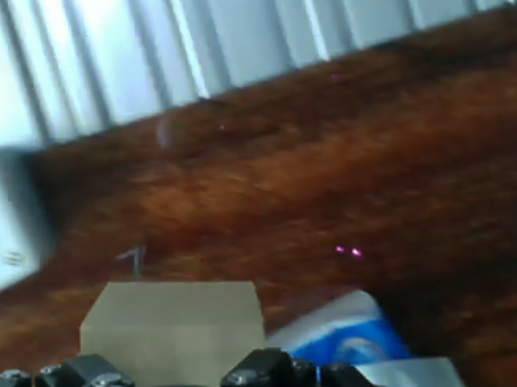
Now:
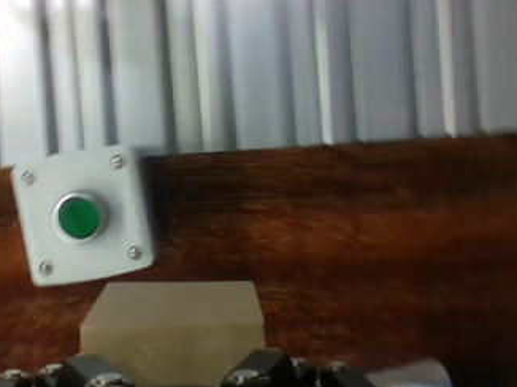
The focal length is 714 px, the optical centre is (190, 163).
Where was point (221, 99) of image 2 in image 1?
[83, 76]
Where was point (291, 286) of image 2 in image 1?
[200, 250]
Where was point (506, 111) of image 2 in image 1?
[377, 21]
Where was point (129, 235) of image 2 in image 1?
[2, 241]
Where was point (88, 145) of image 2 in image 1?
out of view
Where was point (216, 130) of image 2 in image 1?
[88, 111]
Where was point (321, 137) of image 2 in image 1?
[195, 92]
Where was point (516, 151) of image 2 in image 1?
[395, 60]
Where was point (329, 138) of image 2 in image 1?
[204, 92]
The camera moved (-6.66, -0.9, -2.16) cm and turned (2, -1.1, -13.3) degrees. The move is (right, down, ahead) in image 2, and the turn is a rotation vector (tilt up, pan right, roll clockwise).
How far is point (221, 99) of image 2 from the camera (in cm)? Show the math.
In image 1: (83, 76)
Lens distortion: small
Corrected for the turn = (83, 76) rotated by (-2, 1.1, 13.3) degrees = (117, 81)
Shift in x = 117 - 221 = -104 px
Pixels from centre = 117 - 190 = -73 px
Depth = (focal length × move right - pixels from centre × move ahead) / shift = (714 × (-6.66) - (-73) × (-2.16)) / (-104) = (-4755.24 - 157.68) / (-104) = -4912.92 / (-104) = 47.2 cm
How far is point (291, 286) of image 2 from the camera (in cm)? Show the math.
In image 1: (200, 250)
Lens distortion: small
Corrected for the turn = (200, 250) rotated by (-2, 1.1, 13.3) degrees = (190, 277)
Shift in x = 190 - 291 = -101 px
Pixels from centre = 190 - 190 = 0 px
Depth = (focal length × move right - pixels from centre × move ahead) / shift = (714 × (-6.66) - 0 × (-2.16)) / (-101) = (-4755.24 - 0) / (-101) = -4755.24 / (-101) = 47.1 cm
